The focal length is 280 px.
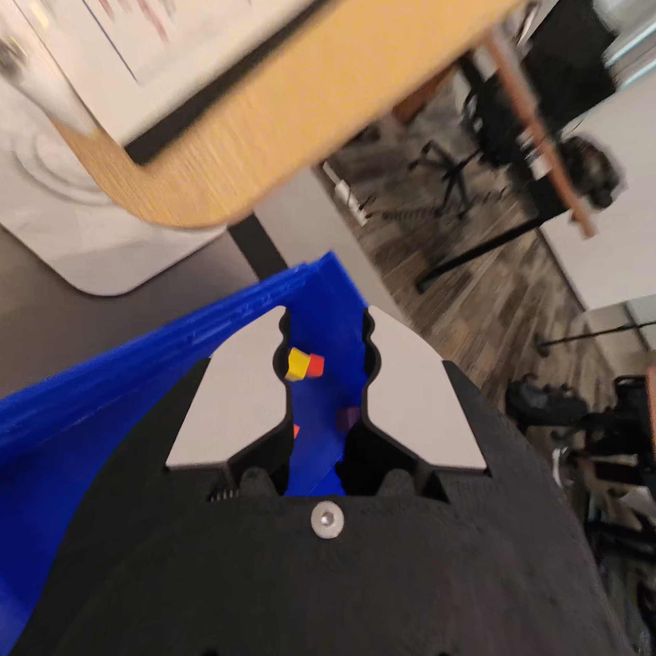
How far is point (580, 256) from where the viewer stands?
341.2 centimetres

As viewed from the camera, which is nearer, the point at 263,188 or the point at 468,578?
the point at 468,578

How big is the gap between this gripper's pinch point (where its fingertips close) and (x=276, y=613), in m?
0.116

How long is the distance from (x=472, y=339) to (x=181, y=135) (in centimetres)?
216.6

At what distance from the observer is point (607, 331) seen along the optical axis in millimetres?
2336

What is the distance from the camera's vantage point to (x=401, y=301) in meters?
1.639

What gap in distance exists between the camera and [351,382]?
0.326 metres

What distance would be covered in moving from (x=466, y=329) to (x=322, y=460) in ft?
6.360

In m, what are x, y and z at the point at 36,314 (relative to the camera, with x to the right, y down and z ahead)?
(-0.224, -0.010, 0.211)

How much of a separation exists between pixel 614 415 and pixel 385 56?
236.4 centimetres

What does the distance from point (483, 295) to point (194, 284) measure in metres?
2.443

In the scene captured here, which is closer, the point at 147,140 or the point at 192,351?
the point at 147,140

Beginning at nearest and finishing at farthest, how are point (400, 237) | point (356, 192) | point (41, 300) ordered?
1. point (41, 300)
2. point (356, 192)
3. point (400, 237)

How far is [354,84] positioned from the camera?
0.107 m

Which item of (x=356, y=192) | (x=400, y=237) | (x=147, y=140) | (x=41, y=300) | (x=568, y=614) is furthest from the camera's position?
(x=400, y=237)

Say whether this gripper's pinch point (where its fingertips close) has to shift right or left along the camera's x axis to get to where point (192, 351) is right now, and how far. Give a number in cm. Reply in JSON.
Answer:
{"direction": "left", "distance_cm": 12.1}

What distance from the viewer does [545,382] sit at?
2468 mm

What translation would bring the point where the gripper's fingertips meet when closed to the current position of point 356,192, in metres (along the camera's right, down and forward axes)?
(0.172, -0.814, 1.527)

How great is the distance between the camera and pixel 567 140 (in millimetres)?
1096

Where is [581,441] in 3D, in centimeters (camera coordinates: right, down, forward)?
(228.5, 102.0, 247.9)

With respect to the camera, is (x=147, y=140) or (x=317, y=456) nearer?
(x=147, y=140)

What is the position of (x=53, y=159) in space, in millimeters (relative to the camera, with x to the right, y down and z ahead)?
(-234, -144, 235)

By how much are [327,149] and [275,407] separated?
106 millimetres

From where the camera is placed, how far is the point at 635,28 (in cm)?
238.6

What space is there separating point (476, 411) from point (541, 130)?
138.3cm

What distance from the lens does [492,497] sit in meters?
0.057

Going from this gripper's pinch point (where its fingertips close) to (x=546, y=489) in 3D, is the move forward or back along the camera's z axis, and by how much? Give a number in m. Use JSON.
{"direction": "back", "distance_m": 0.086}
